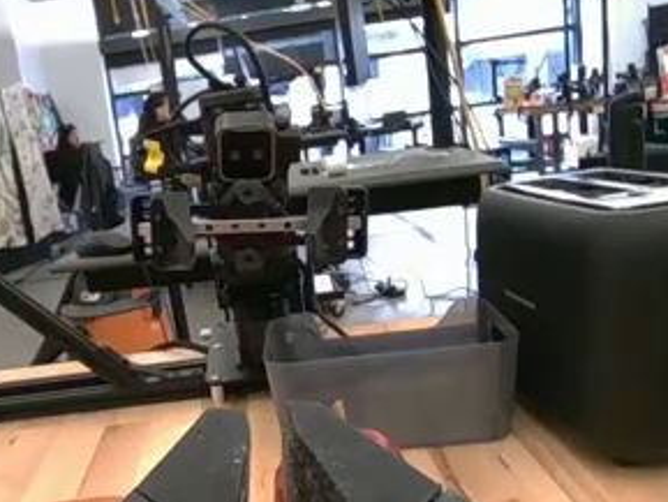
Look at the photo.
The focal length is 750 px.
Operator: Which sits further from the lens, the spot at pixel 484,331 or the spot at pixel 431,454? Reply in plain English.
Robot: Measured from the camera, the farther of the spot at pixel 431,454 and the spot at pixel 484,331 is the spot at pixel 484,331.
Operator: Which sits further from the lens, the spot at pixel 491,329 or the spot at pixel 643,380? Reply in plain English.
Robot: Measured from the camera, the farther of the spot at pixel 643,380 and the spot at pixel 491,329 is the spot at pixel 491,329.
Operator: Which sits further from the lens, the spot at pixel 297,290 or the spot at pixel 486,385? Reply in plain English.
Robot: Measured from the camera, the farther of the spot at pixel 486,385 and the spot at pixel 297,290 is the spot at pixel 297,290.
